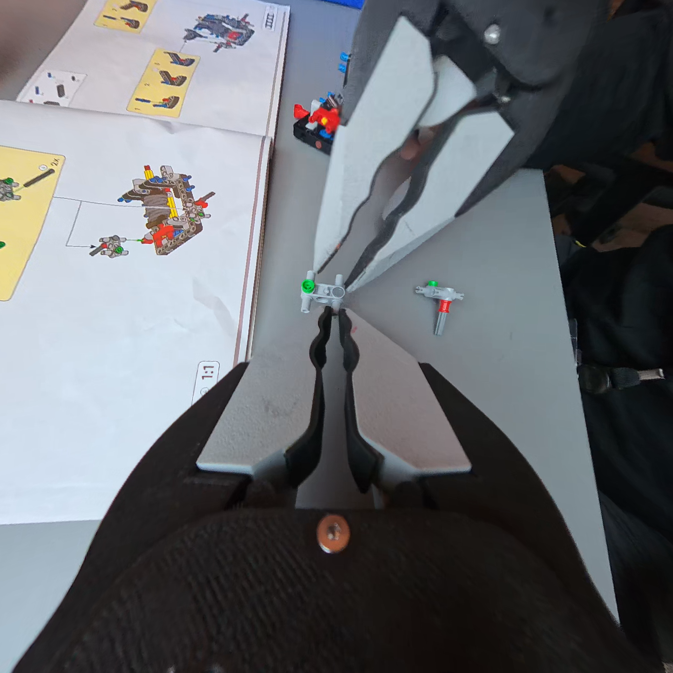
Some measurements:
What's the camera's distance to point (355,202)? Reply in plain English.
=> Depth: 13.0 centimeters.
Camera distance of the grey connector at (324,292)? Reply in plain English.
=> 15.3 centimeters, roughly.
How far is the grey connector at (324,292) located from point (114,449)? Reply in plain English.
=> approx 12.9 centimeters
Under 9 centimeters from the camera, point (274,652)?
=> Yes
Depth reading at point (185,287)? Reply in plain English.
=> The depth is 17.2 centimeters.
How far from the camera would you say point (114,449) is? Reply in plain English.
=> That's 13.7 centimeters.
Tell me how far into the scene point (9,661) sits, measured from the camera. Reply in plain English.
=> 10.6 centimeters.
